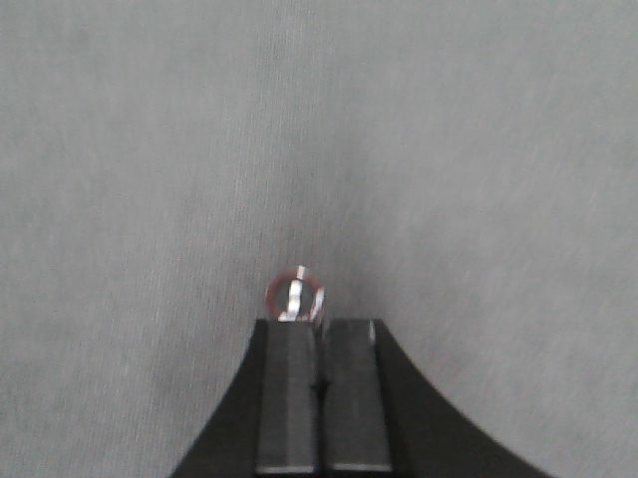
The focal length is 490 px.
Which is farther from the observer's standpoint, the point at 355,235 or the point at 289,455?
the point at 355,235

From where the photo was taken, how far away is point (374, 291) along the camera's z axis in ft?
0.967

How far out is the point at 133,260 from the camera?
29.5 cm

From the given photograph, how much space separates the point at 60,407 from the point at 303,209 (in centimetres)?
17.3

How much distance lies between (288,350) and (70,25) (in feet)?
1.153

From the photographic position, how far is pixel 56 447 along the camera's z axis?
25.8 cm

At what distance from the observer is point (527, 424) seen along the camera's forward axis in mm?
269

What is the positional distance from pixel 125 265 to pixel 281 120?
0.443ft

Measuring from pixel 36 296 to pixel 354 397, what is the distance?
261 millimetres

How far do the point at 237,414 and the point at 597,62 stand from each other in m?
0.375

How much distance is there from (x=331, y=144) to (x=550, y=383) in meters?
0.192

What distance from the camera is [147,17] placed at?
35.9 centimetres

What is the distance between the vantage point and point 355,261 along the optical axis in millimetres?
300

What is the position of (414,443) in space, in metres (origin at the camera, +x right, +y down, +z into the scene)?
(0.014, 0.031, 0.069)

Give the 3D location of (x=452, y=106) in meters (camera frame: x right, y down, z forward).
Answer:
(0.092, -0.079, 0.335)

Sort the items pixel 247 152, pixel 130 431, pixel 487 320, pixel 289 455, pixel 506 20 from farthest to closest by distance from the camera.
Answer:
pixel 506 20 > pixel 247 152 > pixel 487 320 > pixel 130 431 > pixel 289 455

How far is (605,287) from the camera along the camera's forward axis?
294 mm

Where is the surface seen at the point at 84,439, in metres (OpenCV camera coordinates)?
(-0.121, 0.114, 0.259)

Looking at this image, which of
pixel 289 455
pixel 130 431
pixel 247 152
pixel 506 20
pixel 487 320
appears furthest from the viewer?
pixel 506 20

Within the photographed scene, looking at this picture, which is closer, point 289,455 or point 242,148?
point 289,455

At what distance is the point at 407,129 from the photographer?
328 mm

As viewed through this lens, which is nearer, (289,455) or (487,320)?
(289,455)

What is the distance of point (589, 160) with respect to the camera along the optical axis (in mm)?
325
